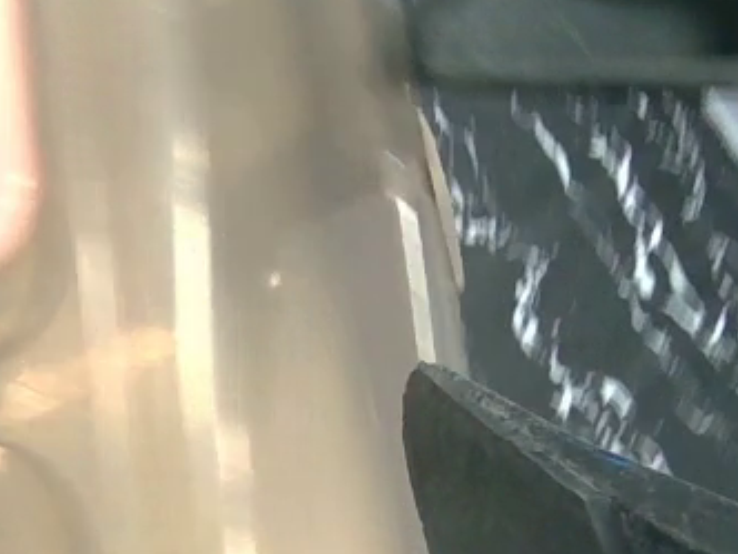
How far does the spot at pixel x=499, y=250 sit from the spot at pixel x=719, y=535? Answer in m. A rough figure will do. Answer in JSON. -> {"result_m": 0.58}
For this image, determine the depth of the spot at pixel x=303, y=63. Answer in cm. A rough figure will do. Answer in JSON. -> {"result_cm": 28}
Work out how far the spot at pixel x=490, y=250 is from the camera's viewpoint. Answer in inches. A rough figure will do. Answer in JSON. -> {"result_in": 26}
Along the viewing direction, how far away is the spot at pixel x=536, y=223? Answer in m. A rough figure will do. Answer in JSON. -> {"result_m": 0.68}
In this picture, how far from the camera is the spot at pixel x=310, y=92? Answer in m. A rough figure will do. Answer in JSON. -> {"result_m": 0.28}
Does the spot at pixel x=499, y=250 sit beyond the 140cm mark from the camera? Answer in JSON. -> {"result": false}
